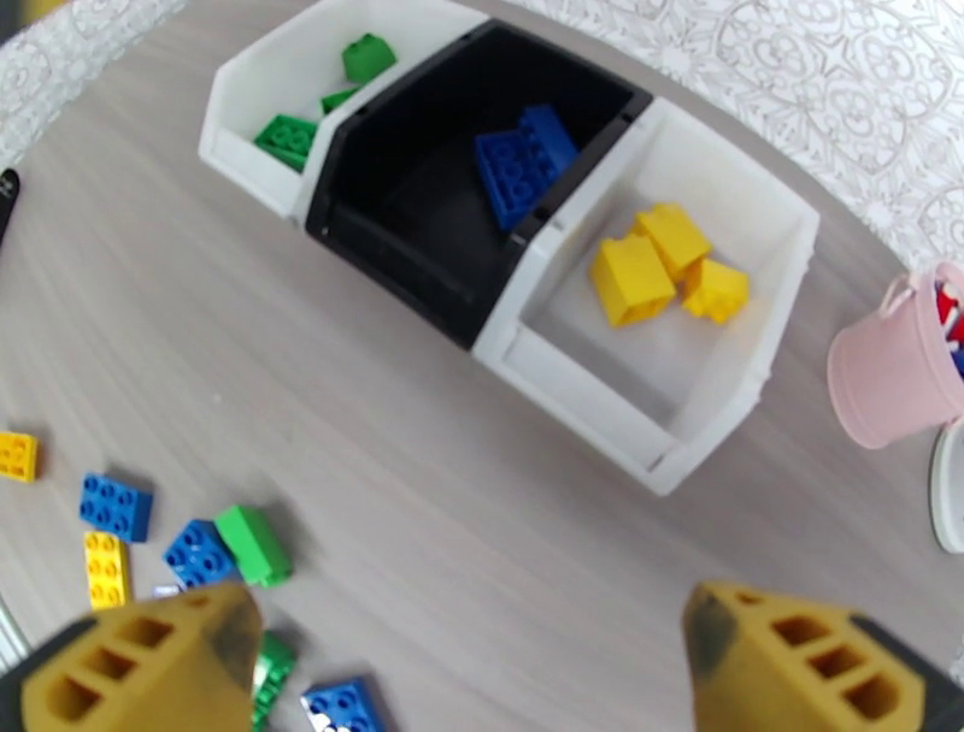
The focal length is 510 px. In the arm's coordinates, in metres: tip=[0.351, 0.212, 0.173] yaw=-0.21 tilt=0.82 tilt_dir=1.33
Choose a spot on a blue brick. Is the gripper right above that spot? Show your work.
Blue brick: at (115, 509)
Going straight down, the gripper lands at: (474, 575)
Offset right in the picture: about -0.210 m
Offset up in the picture: about 0.018 m
Picture right, in the arm's axes = (cos(yaw), sin(yaw)) = (cos(-0.21), sin(-0.21)) = (0.978, -0.208)
Picture up, in the arm's axes = (-sin(yaw), cos(yaw)) = (0.208, 0.978)
Move = offset right * picture right + offset up * picture up = -0.210 * (0.978, -0.208) + 0.018 * (0.208, 0.978) = (-0.202, 0.061) m
New position = tip + move = (0.351, 0.212) + (-0.202, 0.061) = (0.149, 0.273) m
Length of the move = sqrt((-0.202)^2 + 0.061^2) = 0.211 m
Lined up (within 0.02 m)? 0.211 >= 0.02, so no
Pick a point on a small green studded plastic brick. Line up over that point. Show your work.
Small green studded plastic brick: at (369, 54)
Going straight down, the gripper lands at: (474, 575)
Offset right in the picture: about -0.078 m
Offset up in the picture: about 0.352 m
Picture right, in the arm's axes = (cos(yaw), sin(yaw)) = (cos(-0.21), sin(-0.21)) = (0.978, -0.208)
Picture up, in the arm's axes = (-sin(yaw), cos(yaw)) = (0.208, 0.978)
Move = offset right * picture right + offset up * picture up = -0.078 * (0.978, -0.208) + 0.352 * (0.208, 0.978) = (-0.003, 0.360) m
New position = tip + move = (0.351, 0.212) + (-0.003, 0.360) = (0.348, 0.572) m
Length of the move = sqrt((-0.003)^2 + 0.360^2) = 0.360 m
Lined up already (within 0.02 m)? 0.360 >= 0.02, so no
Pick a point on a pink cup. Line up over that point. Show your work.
Pink cup: at (895, 382)
Going straight down, the gripper lands at: (474, 575)
Offset right in the picture: about 0.250 m
Offset up in the picture: about 0.079 m
Picture right, in the arm's axes = (cos(yaw), sin(yaw)) = (cos(-0.21), sin(-0.21)) = (0.978, -0.208)
Picture up, in the arm's axes = (-sin(yaw), cos(yaw)) = (0.208, 0.978)
Move = offset right * picture right + offset up * picture up = 0.250 * (0.978, -0.208) + 0.079 * (0.208, 0.978) = (0.261, 0.025) m
New position = tip + move = (0.351, 0.212) + (0.261, 0.025) = (0.612, 0.237) m
Length of the move = sqrt(0.261^2 + 0.025^2) = 0.262 m
Lined up already (within 0.02 m)? 0.262 >= 0.02, so no
